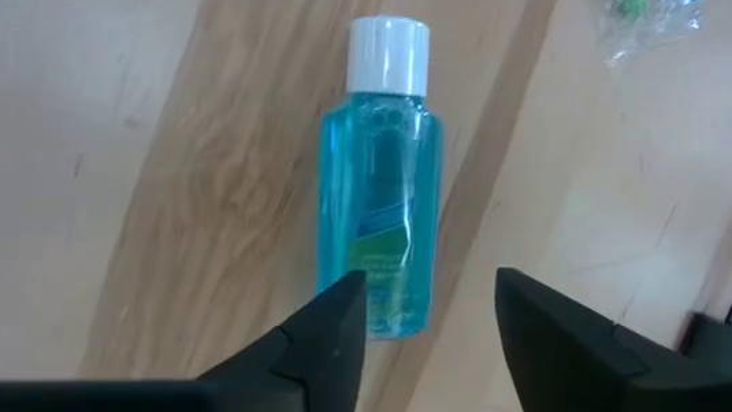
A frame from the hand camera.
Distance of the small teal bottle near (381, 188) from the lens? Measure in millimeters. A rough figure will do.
121mm
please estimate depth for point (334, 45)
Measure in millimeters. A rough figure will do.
133mm
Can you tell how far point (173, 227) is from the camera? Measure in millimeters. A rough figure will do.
133mm
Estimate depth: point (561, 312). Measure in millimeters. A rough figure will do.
77mm
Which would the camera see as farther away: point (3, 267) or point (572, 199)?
Point (572, 199)
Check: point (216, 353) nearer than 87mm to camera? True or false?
False
